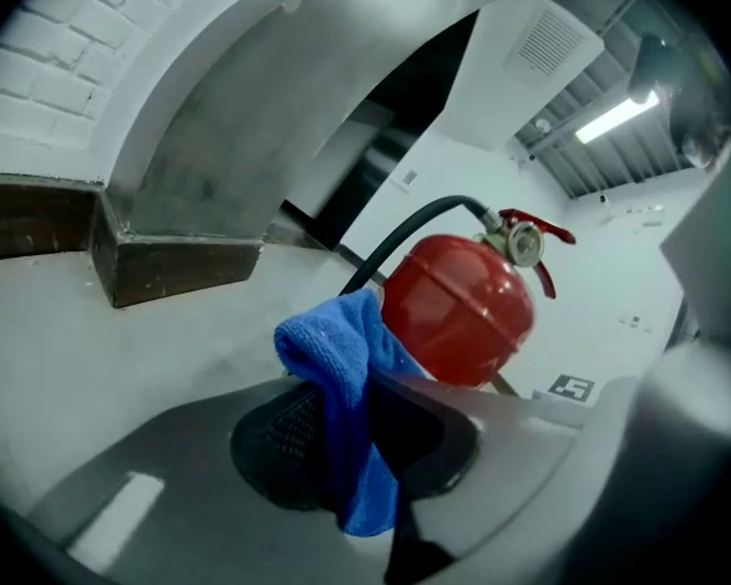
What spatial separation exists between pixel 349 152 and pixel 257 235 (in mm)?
2814

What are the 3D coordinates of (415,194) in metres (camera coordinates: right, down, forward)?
(0.677, -1.291, 2.274)

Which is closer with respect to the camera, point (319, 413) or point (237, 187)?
point (319, 413)

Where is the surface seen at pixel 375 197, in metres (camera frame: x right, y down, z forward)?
(0.144, -1.274, 2.327)

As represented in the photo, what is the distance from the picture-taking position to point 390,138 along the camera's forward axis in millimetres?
2139

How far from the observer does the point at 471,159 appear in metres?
2.10

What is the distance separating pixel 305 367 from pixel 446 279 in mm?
96

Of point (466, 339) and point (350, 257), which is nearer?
point (466, 339)

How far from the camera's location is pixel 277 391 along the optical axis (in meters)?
0.07

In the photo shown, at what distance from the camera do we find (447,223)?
2.30 m

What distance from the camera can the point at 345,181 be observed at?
2320 mm

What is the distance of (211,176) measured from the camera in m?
0.24

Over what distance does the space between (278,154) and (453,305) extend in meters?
0.48

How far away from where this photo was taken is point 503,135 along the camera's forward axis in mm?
1664

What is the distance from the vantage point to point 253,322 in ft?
1.50

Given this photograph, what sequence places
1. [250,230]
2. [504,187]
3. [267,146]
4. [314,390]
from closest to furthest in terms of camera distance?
[314,390], [267,146], [250,230], [504,187]

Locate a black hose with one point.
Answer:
(396,233)

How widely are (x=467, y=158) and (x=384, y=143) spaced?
119.7 cm
